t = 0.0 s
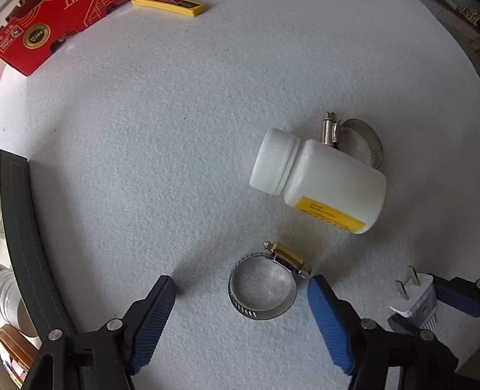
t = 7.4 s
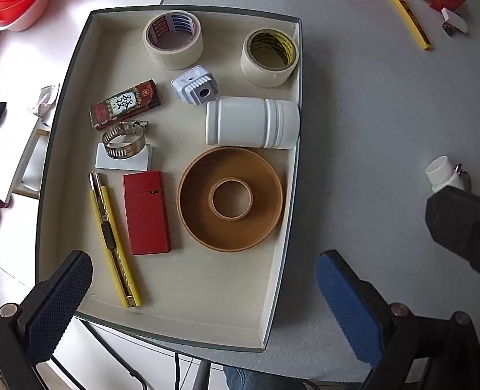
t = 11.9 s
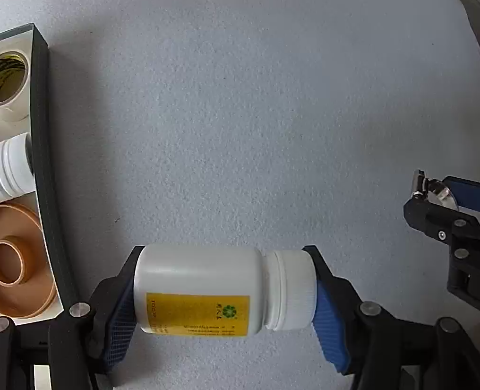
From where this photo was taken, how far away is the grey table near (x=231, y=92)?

Close to 0.211 m.

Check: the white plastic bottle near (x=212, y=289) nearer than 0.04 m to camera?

no

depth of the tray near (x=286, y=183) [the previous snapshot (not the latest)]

Depth: 0.214 m.

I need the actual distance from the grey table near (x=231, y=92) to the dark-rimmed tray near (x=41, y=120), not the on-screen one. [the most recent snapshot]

~0.142 m

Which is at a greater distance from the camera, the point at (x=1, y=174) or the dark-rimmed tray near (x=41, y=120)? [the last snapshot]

The dark-rimmed tray near (x=41, y=120) is the more distant one.

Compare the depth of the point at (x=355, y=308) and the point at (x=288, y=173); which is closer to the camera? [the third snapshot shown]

That would be the point at (x=355, y=308).

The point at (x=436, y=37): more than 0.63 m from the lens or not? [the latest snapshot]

no

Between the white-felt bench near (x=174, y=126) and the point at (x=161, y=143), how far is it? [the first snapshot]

I'd say 0.013 m.

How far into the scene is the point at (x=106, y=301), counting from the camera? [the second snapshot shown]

0.212 m or so.

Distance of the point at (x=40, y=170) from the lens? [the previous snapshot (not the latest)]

Somewhere near 0.737 m.

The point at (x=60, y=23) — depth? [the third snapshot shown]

The point at (x=60, y=23) sits about 0.178 m away.

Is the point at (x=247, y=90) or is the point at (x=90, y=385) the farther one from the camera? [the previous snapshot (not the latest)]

The point at (x=90, y=385) lies farther out.

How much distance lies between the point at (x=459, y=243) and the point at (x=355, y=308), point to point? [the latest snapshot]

Roughly 0.071 m.

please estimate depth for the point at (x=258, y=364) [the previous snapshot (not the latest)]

That's 0.223 m.

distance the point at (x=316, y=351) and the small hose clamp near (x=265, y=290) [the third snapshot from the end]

I'd say 0.052 m.

